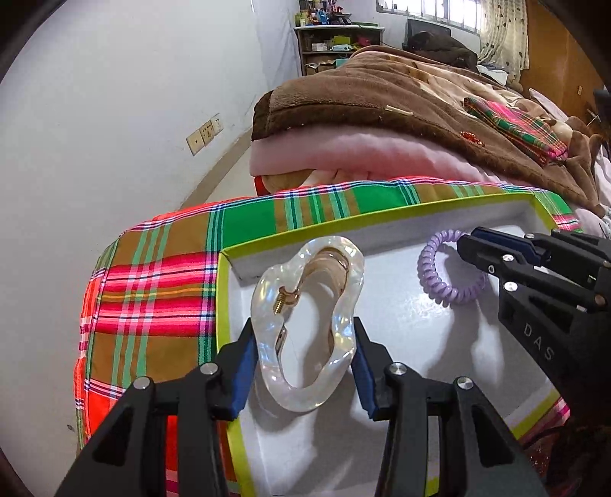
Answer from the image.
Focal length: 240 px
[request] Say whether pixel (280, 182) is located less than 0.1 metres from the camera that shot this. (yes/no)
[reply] no
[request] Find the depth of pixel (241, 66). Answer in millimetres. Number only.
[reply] 914
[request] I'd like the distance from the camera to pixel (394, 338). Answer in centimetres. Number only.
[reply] 12.4
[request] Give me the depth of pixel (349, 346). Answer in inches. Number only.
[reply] 3.7
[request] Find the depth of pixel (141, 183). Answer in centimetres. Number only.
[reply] 65.0
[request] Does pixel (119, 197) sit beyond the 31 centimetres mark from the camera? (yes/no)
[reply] yes
